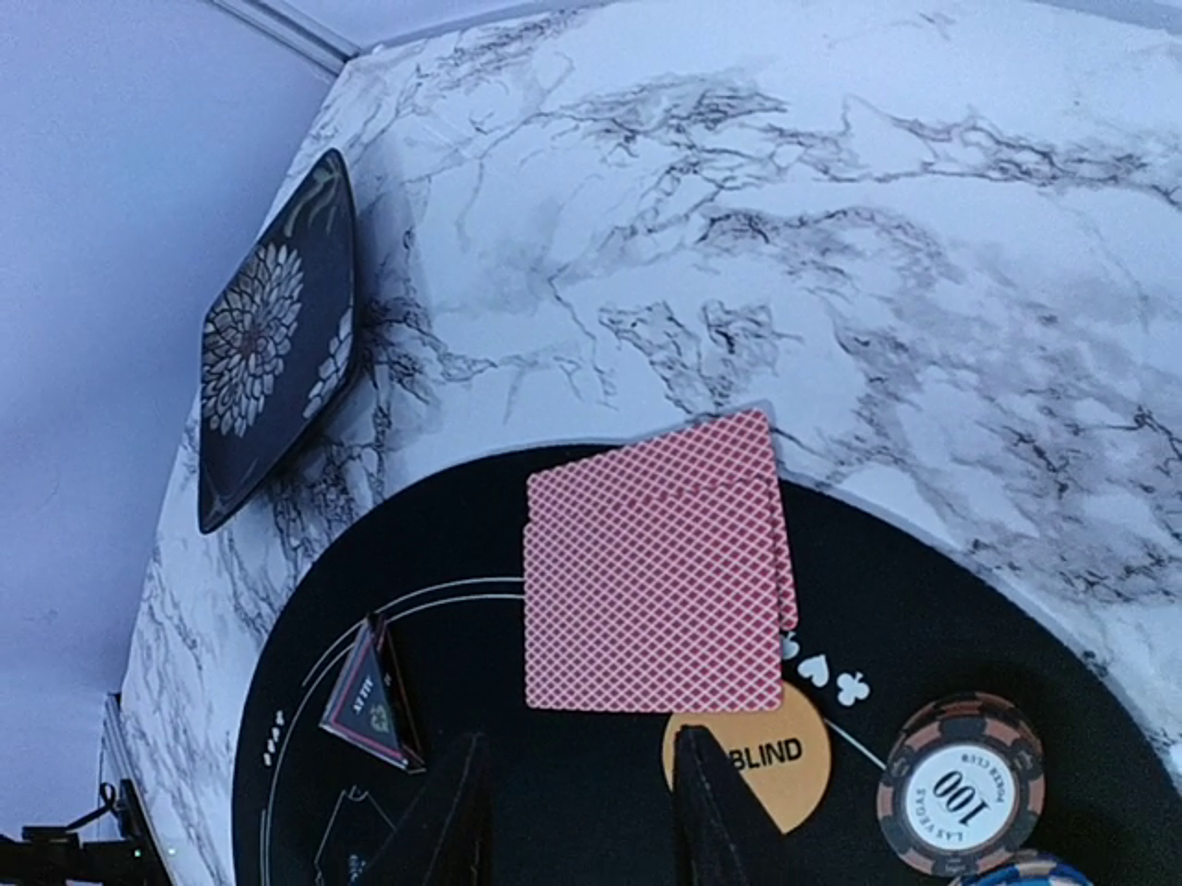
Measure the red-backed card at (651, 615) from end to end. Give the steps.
Real span: about 6.3 cm
Edges: (649, 501), (654, 711)
Span in pixels = sqrt((654 - 649)^2 + (711 - 501)^2) = 210 px
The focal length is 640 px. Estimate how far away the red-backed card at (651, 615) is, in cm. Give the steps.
Depth = focal length * real span / span in pixels = 640 * 6.3 / 210 = 19.2 cm
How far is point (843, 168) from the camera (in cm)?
17.8
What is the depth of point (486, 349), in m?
0.26
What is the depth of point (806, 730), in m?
0.14
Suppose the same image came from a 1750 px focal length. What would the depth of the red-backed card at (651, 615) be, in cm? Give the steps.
Depth = focal length * real span / span in pixels = 1750 * 6.3 / 210 = 52.5 cm
